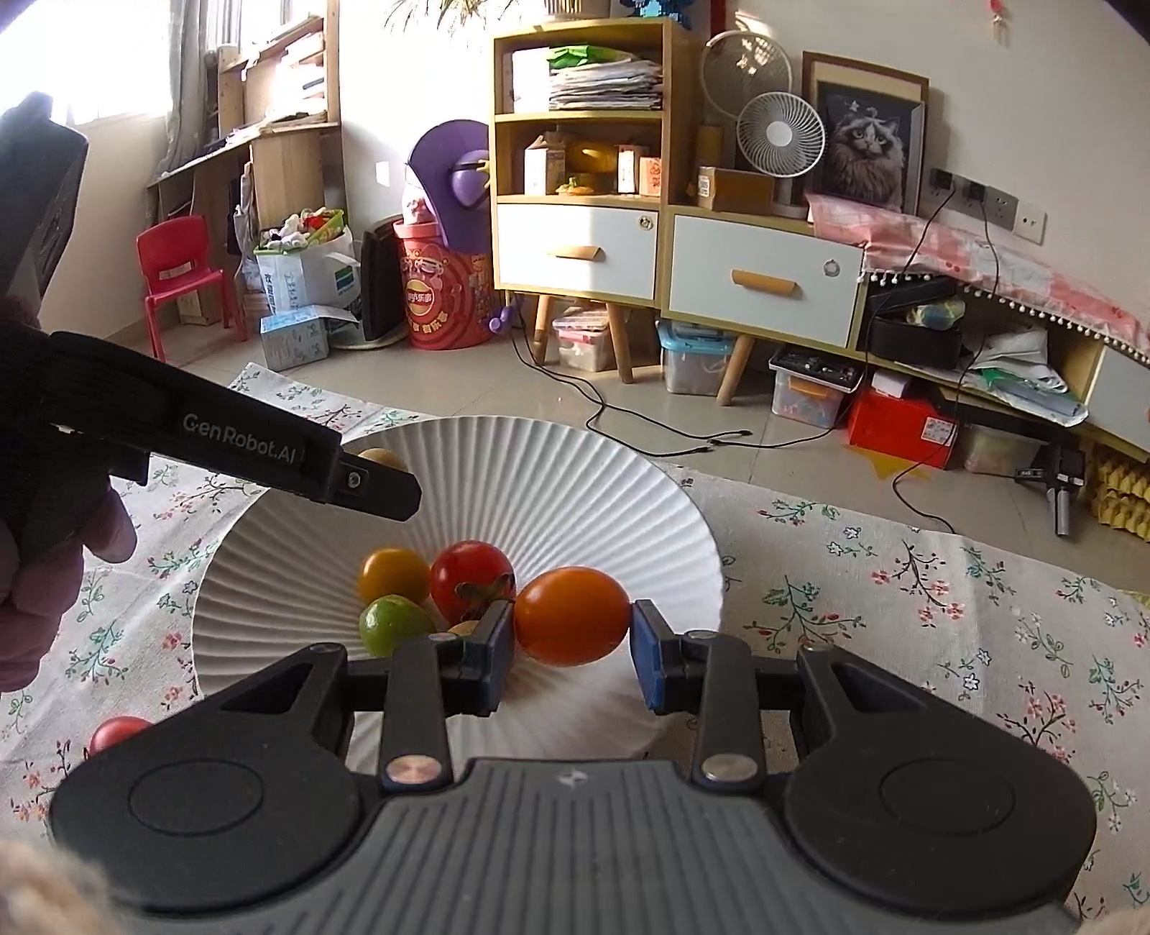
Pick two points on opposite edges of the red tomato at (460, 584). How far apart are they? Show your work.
Real size ≈ 3.3 cm
Opposite edges: (434, 602), (504, 555)
Apparent size = √((504 − 434)² + (602 − 555)²) = 84 px
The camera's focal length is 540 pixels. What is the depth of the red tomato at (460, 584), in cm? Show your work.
Depth = focal length × real size / apparent size = 540 × 3.3 / 84 = 21.2 cm
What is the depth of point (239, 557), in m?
0.200
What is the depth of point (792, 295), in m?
0.879
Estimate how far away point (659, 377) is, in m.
1.193
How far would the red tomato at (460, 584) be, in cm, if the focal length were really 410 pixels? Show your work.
Depth = focal length × real size / apparent size = 410 × 3.3 / 84 = 16.1 cm
